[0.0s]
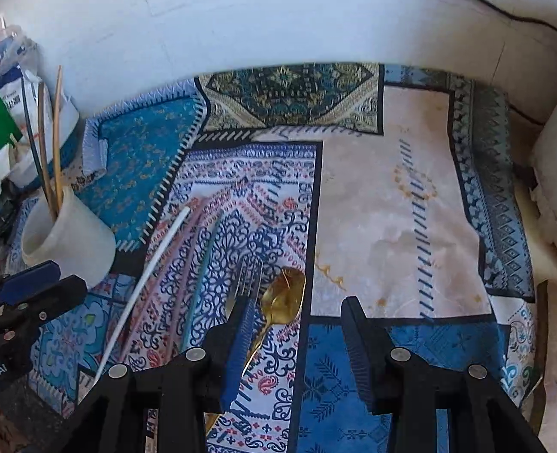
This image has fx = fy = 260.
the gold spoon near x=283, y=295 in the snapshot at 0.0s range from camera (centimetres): 20.2
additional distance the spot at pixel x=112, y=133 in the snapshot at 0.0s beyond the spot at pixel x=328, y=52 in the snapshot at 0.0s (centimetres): 12.7
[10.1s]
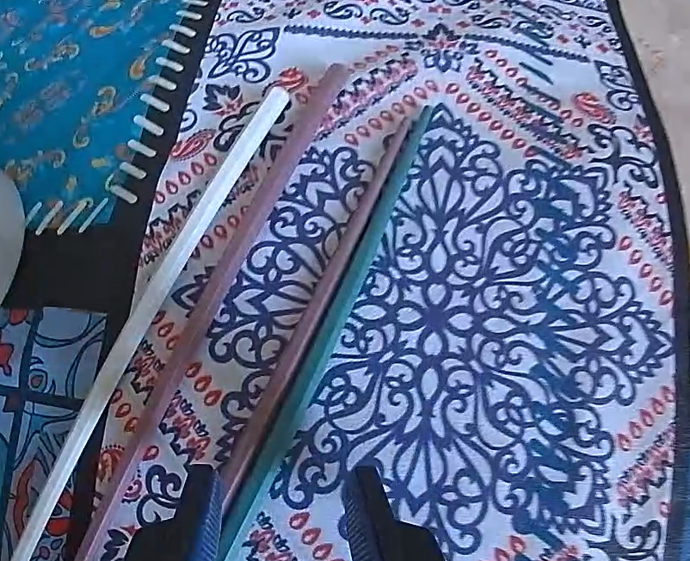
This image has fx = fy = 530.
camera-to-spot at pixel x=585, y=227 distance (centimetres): 14.9
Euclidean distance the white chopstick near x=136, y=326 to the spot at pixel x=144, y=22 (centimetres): 14.4
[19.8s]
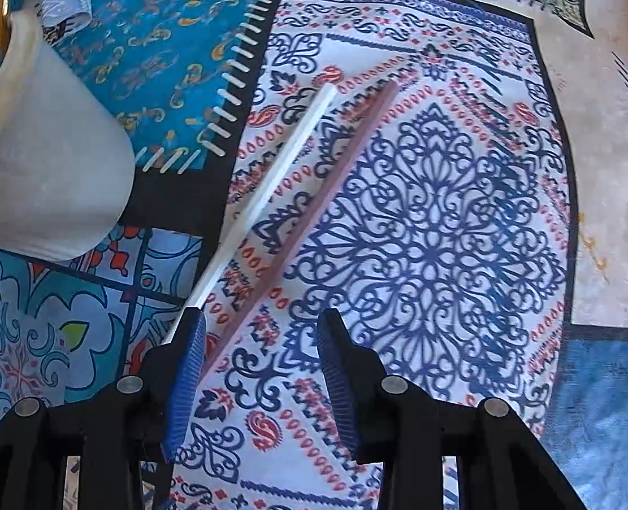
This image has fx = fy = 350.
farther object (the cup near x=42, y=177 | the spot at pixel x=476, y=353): spot at pixel x=476, y=353
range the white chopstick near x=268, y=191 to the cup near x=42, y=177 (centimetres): 9.0
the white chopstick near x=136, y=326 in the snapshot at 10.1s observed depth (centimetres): 14.5
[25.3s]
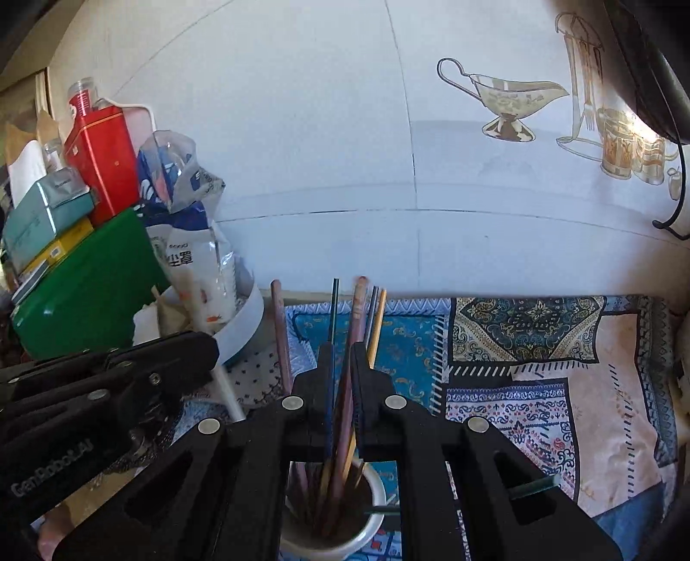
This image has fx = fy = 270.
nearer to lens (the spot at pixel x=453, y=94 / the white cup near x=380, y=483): white cup near x=380, y=483
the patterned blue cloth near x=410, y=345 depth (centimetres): 33.8
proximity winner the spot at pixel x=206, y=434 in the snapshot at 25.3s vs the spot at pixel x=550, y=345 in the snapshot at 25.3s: spot at pixel x=206, y=434 in the snapshot at 25.3s
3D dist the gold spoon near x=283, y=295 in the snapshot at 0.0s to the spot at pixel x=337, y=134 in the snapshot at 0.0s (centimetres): 19.4
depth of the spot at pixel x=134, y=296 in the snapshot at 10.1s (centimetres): 15.2
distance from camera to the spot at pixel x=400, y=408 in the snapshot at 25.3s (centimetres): 7.4
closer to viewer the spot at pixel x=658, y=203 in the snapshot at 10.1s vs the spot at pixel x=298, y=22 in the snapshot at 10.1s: spot at pixel x=658, y=203 in the snapshot at 10.1s
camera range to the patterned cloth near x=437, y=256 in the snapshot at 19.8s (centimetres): 14.0
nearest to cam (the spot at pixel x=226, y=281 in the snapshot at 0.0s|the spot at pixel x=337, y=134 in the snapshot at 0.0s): spot at pixel x=226, y=281 in the snapshot at 0.0s
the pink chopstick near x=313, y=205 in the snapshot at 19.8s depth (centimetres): 14.5
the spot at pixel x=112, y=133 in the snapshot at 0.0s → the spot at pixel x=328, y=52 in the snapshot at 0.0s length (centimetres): 38.4
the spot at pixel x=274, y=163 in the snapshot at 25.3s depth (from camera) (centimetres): 27.7
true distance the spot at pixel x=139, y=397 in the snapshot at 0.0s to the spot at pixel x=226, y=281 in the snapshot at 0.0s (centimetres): 16.7
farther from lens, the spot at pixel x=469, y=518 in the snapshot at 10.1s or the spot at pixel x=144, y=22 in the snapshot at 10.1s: spot at pixel x=144, y=22 in the snapshot at 10.1s
